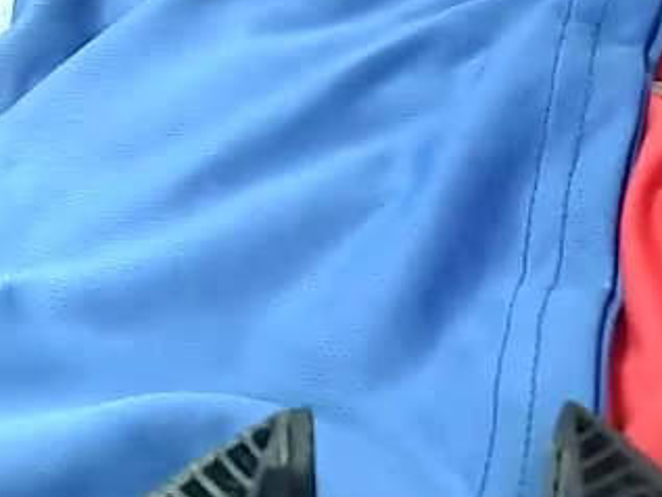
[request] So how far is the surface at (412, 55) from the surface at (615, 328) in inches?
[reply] 3.2
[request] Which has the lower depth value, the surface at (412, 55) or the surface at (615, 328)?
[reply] surface at (615, 328)
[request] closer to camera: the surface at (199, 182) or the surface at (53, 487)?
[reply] surface at (53, 487)
